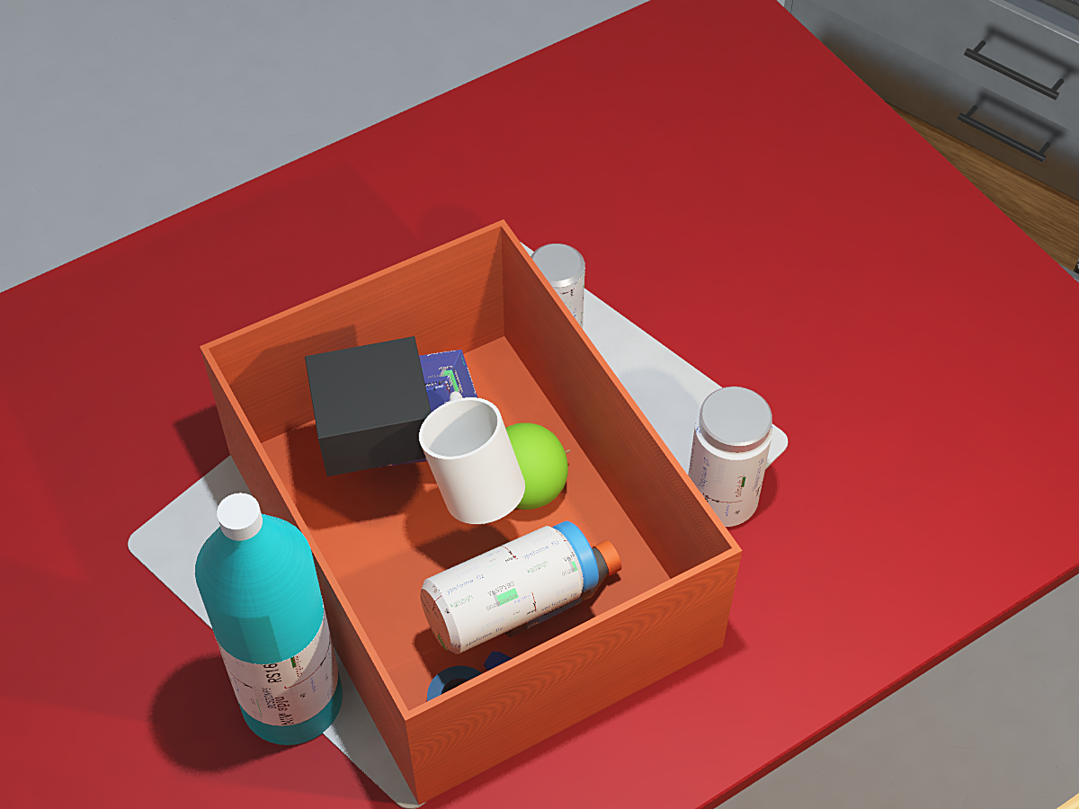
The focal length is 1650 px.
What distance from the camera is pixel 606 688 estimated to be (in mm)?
1393

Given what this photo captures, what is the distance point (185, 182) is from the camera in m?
2.92

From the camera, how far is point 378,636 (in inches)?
57.48

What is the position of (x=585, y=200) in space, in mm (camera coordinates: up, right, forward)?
(217, 49, 1761)

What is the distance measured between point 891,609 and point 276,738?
55.3cm

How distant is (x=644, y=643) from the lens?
53.52 inches

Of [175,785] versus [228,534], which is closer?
[228,534]

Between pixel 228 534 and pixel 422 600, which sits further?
pixel 422 600

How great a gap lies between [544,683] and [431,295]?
407 mm

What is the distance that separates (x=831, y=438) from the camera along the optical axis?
158.8 centimetres

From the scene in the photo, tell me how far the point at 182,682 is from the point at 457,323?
0.42 metres

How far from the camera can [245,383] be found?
1496 millimetres

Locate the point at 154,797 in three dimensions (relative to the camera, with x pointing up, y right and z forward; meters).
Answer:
(-0.329, -0.322, 1.381)

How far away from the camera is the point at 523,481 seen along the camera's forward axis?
1412 millimetres

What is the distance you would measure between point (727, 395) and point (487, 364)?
0.29m

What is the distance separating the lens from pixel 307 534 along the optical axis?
1327 mm

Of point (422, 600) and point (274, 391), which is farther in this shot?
point (274, 391)
